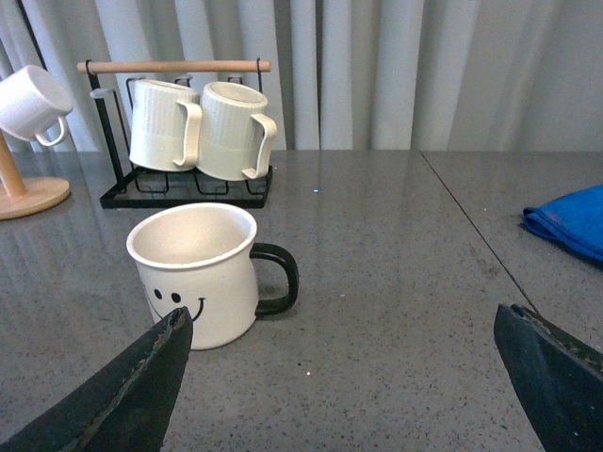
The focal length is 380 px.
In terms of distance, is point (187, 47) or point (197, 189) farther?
point (187, 47)

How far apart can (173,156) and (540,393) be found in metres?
0.449

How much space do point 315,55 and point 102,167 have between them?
16.66 inches

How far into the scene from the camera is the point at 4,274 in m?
0.382

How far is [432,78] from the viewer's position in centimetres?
67.9

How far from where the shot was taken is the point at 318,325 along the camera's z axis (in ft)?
1.043

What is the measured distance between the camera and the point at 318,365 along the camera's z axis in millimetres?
282

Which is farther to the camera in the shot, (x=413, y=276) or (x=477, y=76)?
(x=477, y=76)

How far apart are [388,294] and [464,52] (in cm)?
51.3

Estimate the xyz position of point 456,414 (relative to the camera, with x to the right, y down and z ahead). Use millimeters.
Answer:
(102, 121, 245)

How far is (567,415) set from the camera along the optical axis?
76 mm

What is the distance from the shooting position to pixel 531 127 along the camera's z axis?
736mm

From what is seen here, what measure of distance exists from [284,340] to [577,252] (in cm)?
34.0

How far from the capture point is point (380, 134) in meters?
0.728

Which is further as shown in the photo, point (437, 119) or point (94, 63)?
point (437, 119)

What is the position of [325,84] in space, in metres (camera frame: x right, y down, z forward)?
(0.042, -0.264, 0.675)

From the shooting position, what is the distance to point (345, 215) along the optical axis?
0.492m

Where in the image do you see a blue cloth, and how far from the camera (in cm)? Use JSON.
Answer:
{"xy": [569, 221], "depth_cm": 41.4}
